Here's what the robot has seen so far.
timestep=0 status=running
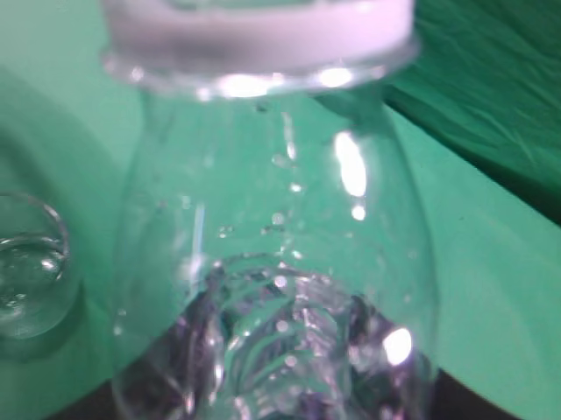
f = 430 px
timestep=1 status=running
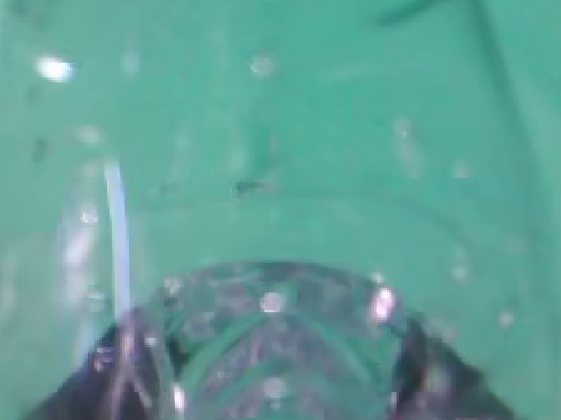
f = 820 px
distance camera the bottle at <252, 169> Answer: The distance from the camera to the bottle at <252, 169> comes out to 12.1in.
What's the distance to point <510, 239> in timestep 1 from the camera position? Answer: The distance from the camera to point <510, 239> in timestep 1 is 11.4in.
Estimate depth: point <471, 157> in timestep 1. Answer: The depth of point <471, 157> in timestep 1 is 12.2in.
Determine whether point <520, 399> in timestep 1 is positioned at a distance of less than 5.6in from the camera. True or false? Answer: False
